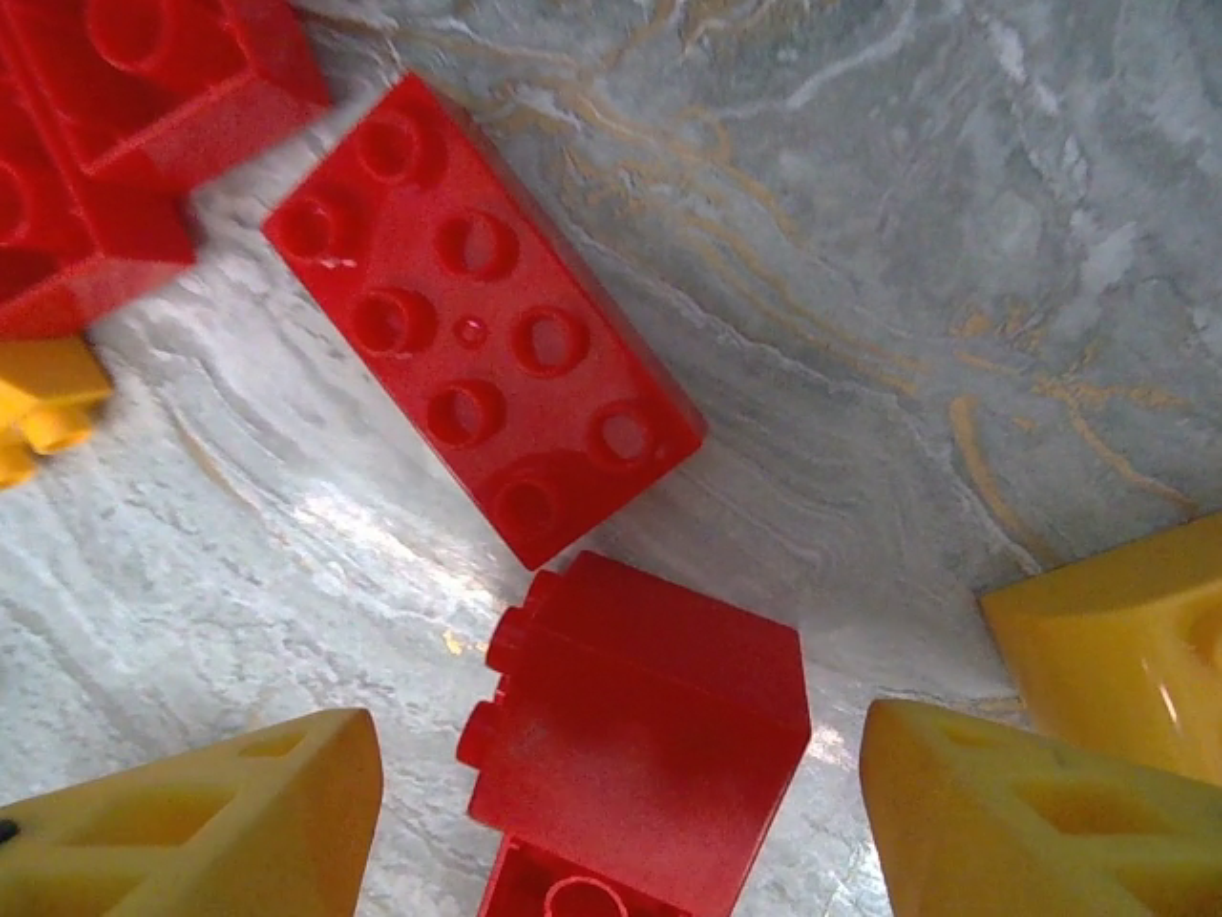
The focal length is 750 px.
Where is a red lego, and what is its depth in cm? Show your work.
Position in the image: (426, 253)
Opposite edges: (341, 144), (623, 503)
Size in pixels = sqrt((623 - 341)**2 + (503 - 144)**2) = 457 px
Actual size ~ 6.2 cm
Distance = focal length * actual size / size in pixels = 750 * 6.2 / 457 = 10.2 cm
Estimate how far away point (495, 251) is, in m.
0.097
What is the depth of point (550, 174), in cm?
11.5
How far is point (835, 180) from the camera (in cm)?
10.8
